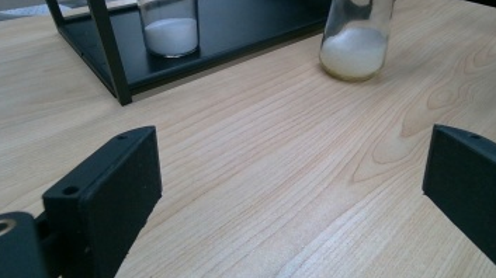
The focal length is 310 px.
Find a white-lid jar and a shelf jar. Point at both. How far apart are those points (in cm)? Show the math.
White-lid jar: at (360, 21), depth ≈ 27.8 cm
Shelf jar: at (167, 6), depth ≈ 29.2 cm
Difference across the image ≈ 18.2 cm
Depth difference = 29.2 - 27.8 = 1.4 cm
Distance = sqrt(difference across the image^2 + depth difference^2) = sqrt(18.2^2 + 1.4^2) = 18.3 cm
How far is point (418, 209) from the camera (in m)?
0.189
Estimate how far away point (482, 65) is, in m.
0.353
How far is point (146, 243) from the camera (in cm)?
16.5
